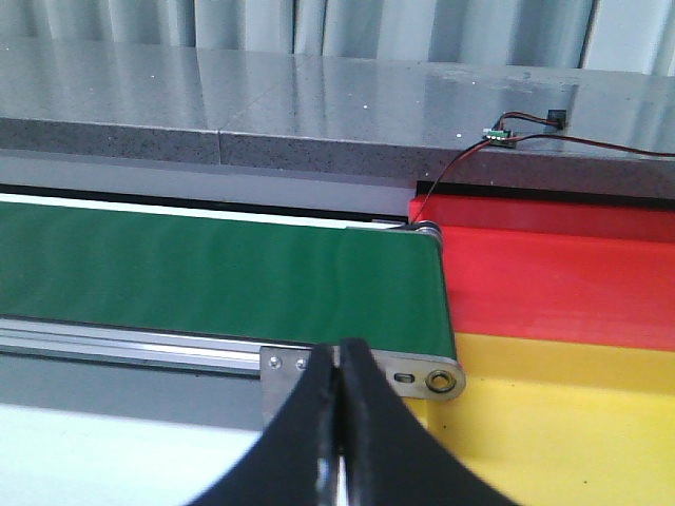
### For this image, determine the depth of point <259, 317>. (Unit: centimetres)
31.3 centimetres

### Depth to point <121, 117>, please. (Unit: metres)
0.598 metres

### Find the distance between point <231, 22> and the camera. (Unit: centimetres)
111.4 centimetres

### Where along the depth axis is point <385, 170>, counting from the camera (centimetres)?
56.1 centimetres

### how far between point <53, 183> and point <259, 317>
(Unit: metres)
0.450 metres

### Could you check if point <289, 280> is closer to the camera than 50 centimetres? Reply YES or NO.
YES

